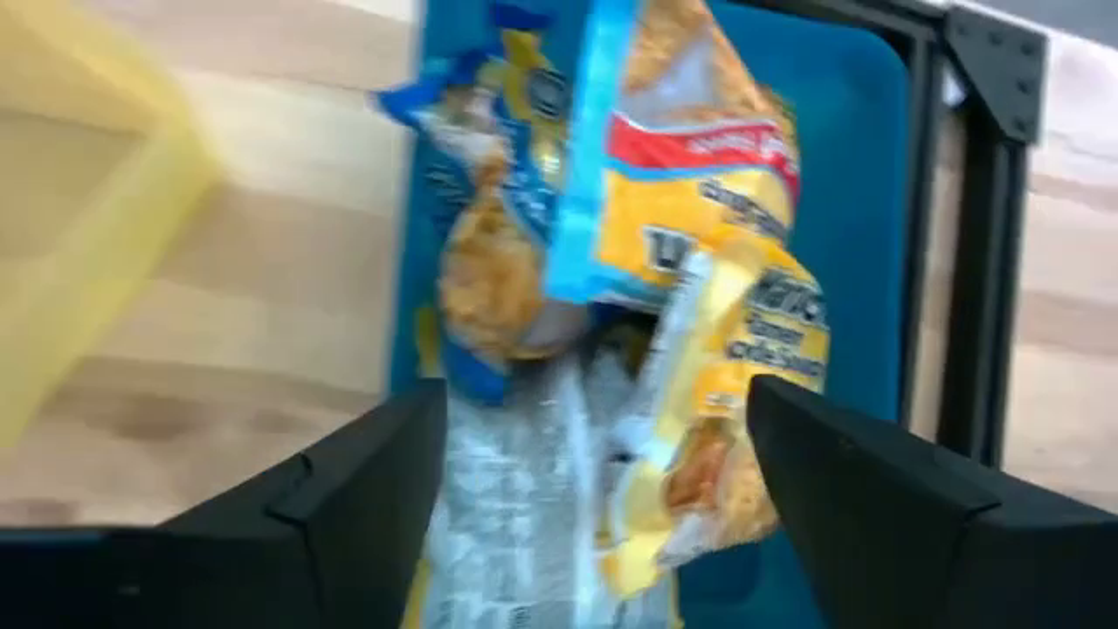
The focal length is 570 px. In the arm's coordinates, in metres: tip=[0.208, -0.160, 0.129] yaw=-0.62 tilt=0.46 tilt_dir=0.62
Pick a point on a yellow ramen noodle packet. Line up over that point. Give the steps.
Yellow ramen noodle packet: at (743, 320)
Where the gripper would land: (547, 385)
Offset right in the picture ≈ 0.054 m
Offset up in the picture ≈ 0.020 m
Picture right, in the arm's axes = (cos(yaw), sin(yaw)) = (cos(-0.62), sin(-0.62)) = (0.814, -0.581)
Picture up, in the arm's axes = (-sin(yaw), cos(yaw)) = (0.581, 0.814)
Move = offset right × picture right + offset up × picture up = 0.054 × (0.814, -0.581) + 0.020 × (0.581, 0.814) = (0.056, -0.015) m
New position = tip + move = (0.208, -0.160) + (0.056, -0.015) = (0.264, -0.175) m
Length of the move = √(0.056² + (-0.015)²) = 0.058 m
Already lined up (within 0.02 m)? 0.058 ≥ 0.02, so no
